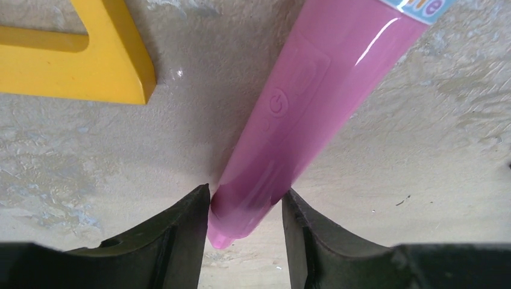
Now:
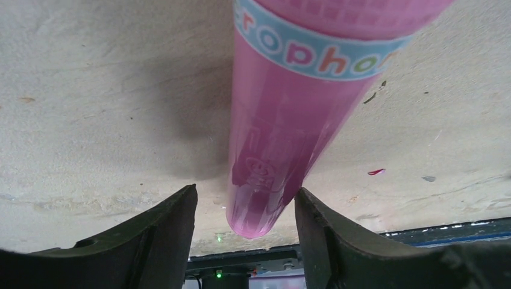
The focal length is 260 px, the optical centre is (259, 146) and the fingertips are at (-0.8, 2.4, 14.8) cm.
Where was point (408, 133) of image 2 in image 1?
[419, 224]
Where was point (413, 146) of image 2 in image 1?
[421, 231]
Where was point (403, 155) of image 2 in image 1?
[414, 237]
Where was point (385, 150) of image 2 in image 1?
[403, 233]
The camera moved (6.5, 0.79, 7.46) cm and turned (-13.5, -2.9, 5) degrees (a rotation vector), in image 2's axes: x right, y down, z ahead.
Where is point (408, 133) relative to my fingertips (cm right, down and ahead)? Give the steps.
Same point in image 1: (419, 224)
Lens distortion: small
Corrected for the turn = (419, 224) rotated by (13.5, 2.9, -5) degrees = (435, 148)
Parallax in x = 435 − 408 = 27 px
Pixels from centre = 435 − 259 = 176 px
Depth = (focal length × move right − pixels from centre × move ahead) ÷ parallax = (260 × 6.5 − 176 × 7.46) ÷ 27 = (1690 − 1312.96) ÷ 27 = 377.04 ÷ 27 = 14.0 cm
Right of the camera = (x − centre x) × depth ÷ focal length = (408 − 259) × 14.0 ÷ 260 = 8.0 cm
Down from the camera = (y − centre y) × depth ÷ focal length = (133 − 146) × 14.0 ÷ 260 = -0.7 cm
From the fingertips = (right, down, depth) − fingertips = (8.0, -0.7, 14.0) − (-0.8, 2.4, 14.8) = (8.8, -3.1, -0.8) cm
Between the fingers? no
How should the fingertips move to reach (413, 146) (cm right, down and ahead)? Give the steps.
Same point in image 1: (421, 231)
Lens distortion: small
Corrected for the turn = (421, 231) rotated by (13.5, 2.9, -5) degrees = (437, 154)
Parallax in x = 437 − 413 = 24 px
Pixels from centre = 437 − 259 = 178 px
Depth = (focal length × move right − pixels from centre × move ahead) ÷ parallax = (260 × 6.5 − 178 × 7.46) ÷ 24 = (1690 − 1327.88) ÷ 24 = 362.12 ÷ 24 = 15.1 cm
Right of the camera = (x − centre x) × depth ÷ focal length = (413 − 259) × 15.1 ÷ 260 = 8.9 cm
Down from the camera = (y − centre y) × depth ÷ focal length = (146 − 146) × 15.1 ÷ 260 = 0.0 cm
From the fingertips = (right, down, depth) − fingertips = (8.9, 0.0, 15.1) − (-0.8, 2.4, 14.8) = (9.7, -2.4, 0.3) cm
Between the fingers? no
